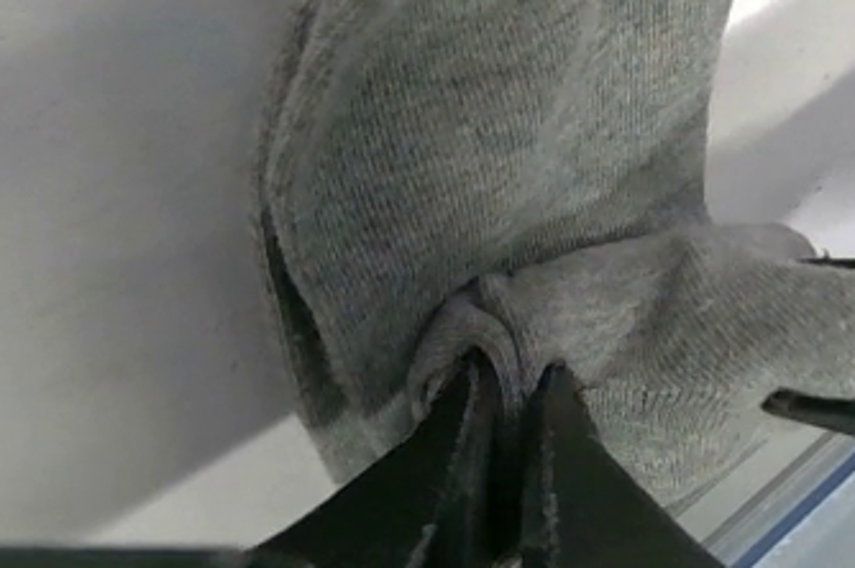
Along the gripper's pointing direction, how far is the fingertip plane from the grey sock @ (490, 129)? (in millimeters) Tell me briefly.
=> It's 19 millimeters.
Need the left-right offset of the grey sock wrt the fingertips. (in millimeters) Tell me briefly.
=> That's 4 millimeters left.
